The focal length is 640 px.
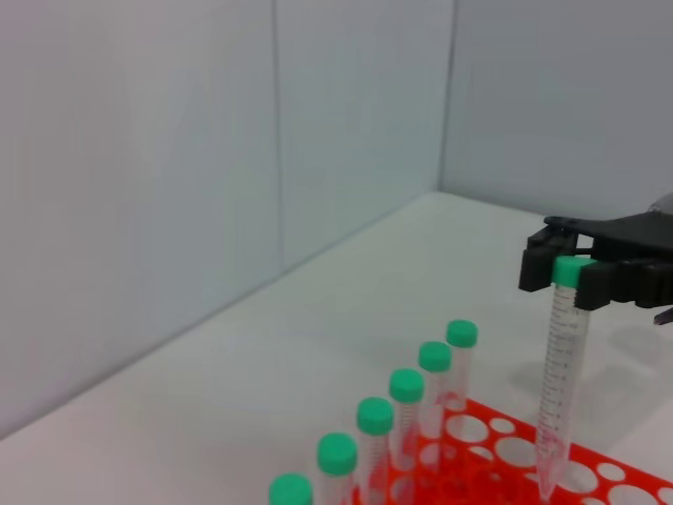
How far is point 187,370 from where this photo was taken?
0.580 metres

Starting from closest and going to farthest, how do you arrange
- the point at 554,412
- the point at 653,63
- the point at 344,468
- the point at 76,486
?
1. the point at 344,468
2. the point at 554,412
3. the point at 76,486
4. the point at 653,63

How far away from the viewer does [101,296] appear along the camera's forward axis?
53.7 centimetres

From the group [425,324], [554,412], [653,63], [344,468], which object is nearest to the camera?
[344,468]

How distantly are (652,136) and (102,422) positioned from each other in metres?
0.714

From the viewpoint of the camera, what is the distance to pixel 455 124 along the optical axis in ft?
3.076

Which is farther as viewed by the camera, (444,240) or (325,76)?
(444,240)

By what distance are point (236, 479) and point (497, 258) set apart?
462 mm

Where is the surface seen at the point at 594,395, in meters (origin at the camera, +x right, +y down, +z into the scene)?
(0.230, 0.122, 0.562)

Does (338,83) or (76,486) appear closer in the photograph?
(76,486)

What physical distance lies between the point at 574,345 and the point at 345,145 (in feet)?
1.428

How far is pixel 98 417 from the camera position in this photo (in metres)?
0.523

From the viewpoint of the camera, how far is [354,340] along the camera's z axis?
2.063ft

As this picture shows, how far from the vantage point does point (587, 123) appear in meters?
0.845

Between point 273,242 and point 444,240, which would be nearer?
point 273,242

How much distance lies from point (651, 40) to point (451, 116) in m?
0.269

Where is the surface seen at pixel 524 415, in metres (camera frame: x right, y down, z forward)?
(0.162, 0.133, 0.535)

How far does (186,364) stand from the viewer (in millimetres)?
588

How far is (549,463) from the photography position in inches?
15.59

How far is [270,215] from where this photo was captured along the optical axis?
67.9 centimetres

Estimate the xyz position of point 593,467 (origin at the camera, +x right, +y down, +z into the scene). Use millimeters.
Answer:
(167, 134, 408)

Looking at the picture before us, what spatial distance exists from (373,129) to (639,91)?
332 millimetres

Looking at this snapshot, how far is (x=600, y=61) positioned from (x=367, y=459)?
0.654 meters
